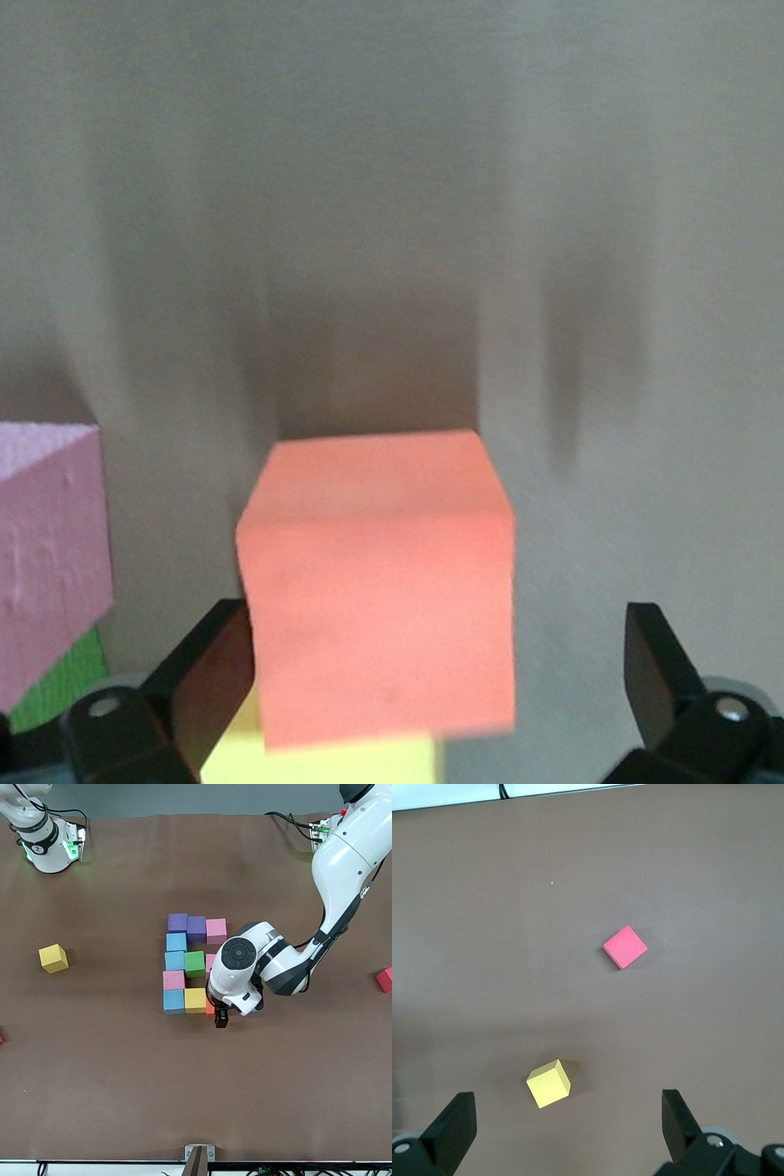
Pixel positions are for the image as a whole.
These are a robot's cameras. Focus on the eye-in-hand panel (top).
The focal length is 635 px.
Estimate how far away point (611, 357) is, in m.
0.196
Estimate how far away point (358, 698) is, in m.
0.145
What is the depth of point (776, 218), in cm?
18.7
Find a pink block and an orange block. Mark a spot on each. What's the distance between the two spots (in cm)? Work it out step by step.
Pink block: pixel (22, 557), depth ~ 16.6 cm
Orange block: pixel (377, 584), depth ~ 14.0 cm
Difference across the image ~ 9.8 cm
Depth difference = 16.6 - 14.0 = 2.6 cm
Straight-line distance = sqrt(difference across the image**2 + depth difference**2) = sqrt(9.8**2 + 2.6**2) = 10.1 cm
